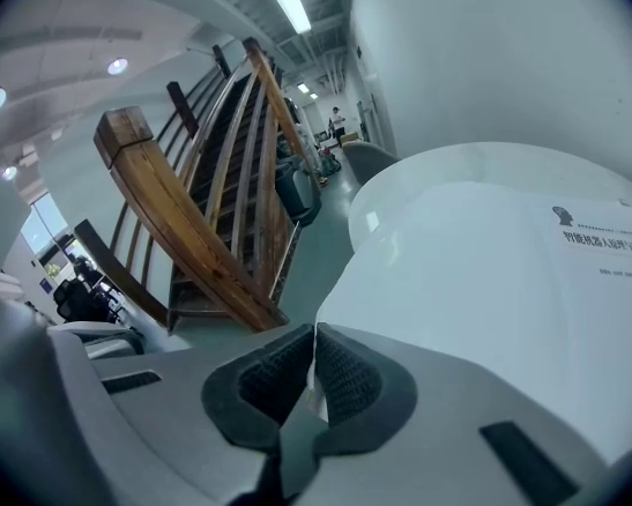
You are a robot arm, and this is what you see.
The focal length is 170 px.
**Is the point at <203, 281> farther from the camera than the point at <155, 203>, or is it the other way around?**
the point at <203, 281>

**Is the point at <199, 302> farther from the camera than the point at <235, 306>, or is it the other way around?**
the point at <199, 302>

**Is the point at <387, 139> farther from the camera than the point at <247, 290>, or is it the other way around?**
the point at <387, 139>

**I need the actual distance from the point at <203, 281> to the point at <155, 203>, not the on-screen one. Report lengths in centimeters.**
36.7 centimeters

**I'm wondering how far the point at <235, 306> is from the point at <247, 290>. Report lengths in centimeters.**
9.9 centimeters

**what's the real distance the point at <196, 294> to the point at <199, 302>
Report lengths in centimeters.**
13.9 centimeters

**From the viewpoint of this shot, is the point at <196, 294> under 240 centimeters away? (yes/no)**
yes

